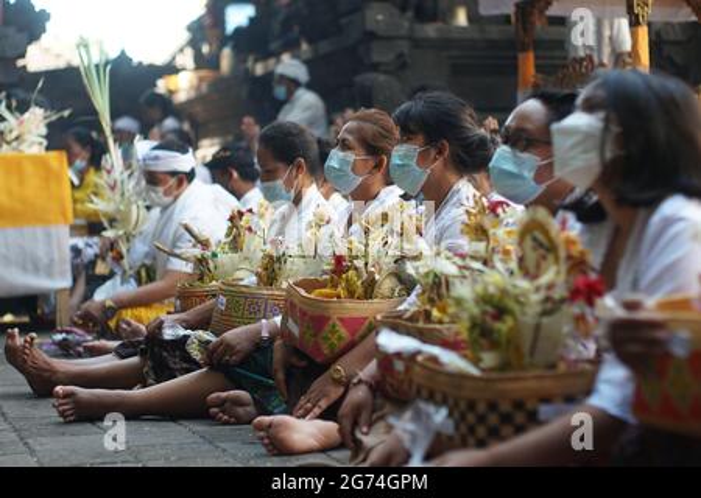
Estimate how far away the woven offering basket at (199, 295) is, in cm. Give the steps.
Endpoints: (174, 304), (217, 284)
Actual size ~ 24.7 cm
Size in pixels = sqrt((217 - 174)**2 + (304 - 284)**2) = 47 px
Focal length ~ 1160 px
Distance = focal length * actual size / size in pixels = 1160 * 24.7 / 47 = 609.6 cm
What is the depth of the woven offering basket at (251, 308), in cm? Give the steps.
Endpoints: (213, 308), (282, 308)
Actual size ~ 30.4 cm
Size in pixels = 282 - 213 = 69 px
Distance = focal length * actual size / size in pixels = 1160 * 30.4 / 69 = 511.1 cm
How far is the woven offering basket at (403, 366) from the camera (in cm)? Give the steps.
Endpoints: (401, 311), (401, 401)
Actual size ~ 27.8 cm
Size in pixels = 401 - 311 = 90 px
Distance = focal length * actual size / size in pixels = 1160 * 27.8 / 90 = 358.3 cm
